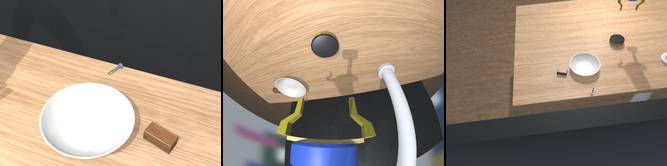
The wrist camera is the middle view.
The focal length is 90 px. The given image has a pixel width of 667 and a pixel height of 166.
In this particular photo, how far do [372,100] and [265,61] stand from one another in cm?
87.7

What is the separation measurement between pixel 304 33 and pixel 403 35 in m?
0.362

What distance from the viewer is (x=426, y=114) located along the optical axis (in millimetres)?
521

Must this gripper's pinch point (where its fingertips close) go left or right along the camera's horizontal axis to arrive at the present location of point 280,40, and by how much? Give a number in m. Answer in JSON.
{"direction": "left", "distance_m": 0.175}

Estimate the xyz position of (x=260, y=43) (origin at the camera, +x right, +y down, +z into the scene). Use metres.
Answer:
(-0.285, -0.152, 0.245)

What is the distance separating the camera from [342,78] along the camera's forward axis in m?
0.421

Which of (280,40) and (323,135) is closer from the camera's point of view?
(280,40)

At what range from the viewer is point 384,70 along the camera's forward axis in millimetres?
354

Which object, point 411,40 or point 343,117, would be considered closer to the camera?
point 411,40

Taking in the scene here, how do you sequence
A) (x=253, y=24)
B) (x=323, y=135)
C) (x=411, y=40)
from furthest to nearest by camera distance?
(x=323, y=135), (x=411, y=40), (x=253, y=24)

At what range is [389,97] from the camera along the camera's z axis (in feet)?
2.516

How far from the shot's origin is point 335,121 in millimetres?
764

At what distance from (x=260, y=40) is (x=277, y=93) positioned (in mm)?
374

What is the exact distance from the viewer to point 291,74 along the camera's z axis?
38.9 centimetres

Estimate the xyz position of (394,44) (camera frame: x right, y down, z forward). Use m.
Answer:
(0.236, -0.150, 0.270)

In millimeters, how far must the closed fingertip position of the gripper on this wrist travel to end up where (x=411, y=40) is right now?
401

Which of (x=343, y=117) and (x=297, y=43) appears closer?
(x=297, y=43)

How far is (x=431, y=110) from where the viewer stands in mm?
513

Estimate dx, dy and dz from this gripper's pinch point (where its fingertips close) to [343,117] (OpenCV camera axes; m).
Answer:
(0.103, 0.289, 0.636)

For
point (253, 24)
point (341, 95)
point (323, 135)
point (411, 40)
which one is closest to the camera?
point (253, 24)

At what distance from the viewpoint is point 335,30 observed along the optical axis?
24.6 cm

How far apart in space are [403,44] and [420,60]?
203 mm

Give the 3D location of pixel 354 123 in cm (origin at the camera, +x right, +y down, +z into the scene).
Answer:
(18.1, 35.2, 71.3)

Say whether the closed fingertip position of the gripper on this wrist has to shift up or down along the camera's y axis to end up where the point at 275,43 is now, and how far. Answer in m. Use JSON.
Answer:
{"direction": "up", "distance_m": 0.168}

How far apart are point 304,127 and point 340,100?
1.461 feet

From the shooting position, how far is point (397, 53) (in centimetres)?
30.5

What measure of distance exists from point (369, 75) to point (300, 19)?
0.368 m
